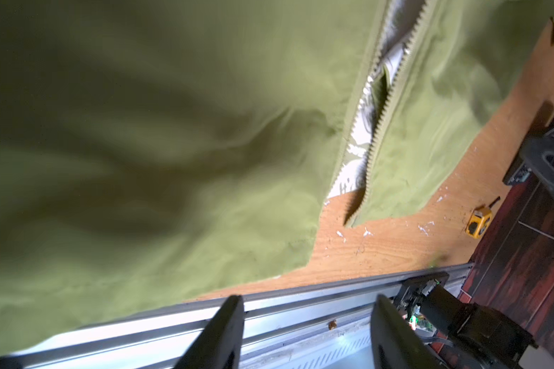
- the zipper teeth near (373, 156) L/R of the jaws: Right
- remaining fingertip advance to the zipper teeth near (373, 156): 10.9 cm
